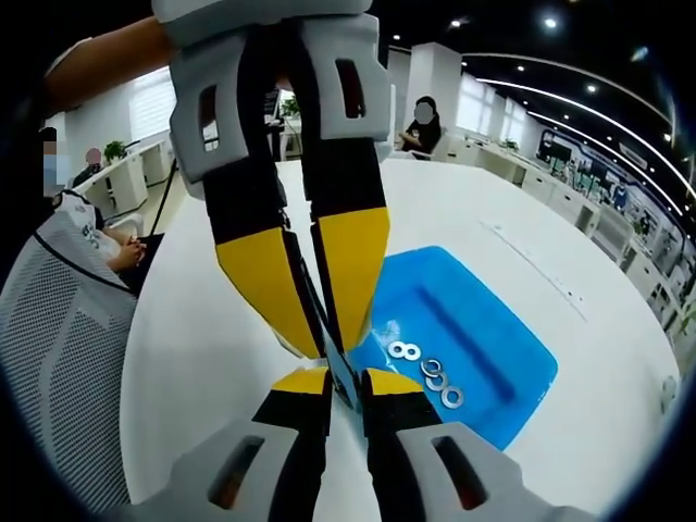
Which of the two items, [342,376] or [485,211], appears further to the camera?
[485,211]

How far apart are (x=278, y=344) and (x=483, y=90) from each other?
6.017 meters

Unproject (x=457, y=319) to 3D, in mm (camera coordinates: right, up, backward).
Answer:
(104, -52, -203)

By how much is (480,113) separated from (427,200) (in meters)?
5.435

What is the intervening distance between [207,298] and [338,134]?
219 mm

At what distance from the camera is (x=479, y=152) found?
92.44 inches

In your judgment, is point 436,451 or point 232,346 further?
point 232,346

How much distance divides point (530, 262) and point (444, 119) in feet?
14.578

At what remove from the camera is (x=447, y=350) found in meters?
0.181

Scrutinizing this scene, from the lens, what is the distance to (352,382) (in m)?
0.098

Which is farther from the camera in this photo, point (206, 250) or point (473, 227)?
point (473, 227)

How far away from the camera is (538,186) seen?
66.98 inches

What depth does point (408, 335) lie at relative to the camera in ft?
0.633

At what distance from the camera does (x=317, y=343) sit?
0.074 metres

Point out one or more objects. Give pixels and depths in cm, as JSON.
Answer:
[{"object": "tweezers", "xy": [338, 376], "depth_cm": 9.9}]

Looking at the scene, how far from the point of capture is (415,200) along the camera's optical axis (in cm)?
44.2

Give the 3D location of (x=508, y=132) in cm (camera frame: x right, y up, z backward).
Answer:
(403.5, 342.6, -410.3)

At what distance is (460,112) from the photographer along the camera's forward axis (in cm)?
367.5
